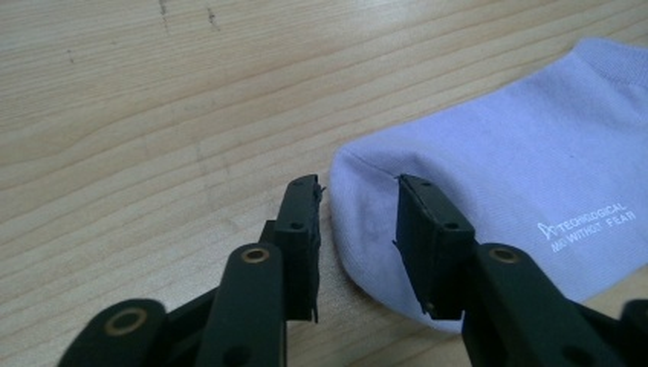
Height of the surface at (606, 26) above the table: 0.00 meters.
